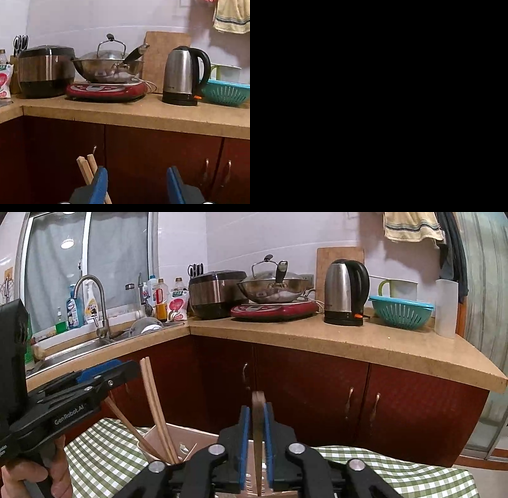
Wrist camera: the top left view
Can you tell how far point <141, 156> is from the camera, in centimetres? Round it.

56

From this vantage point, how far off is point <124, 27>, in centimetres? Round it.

107

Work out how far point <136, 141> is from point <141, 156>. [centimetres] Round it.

5

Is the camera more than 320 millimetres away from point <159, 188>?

yes

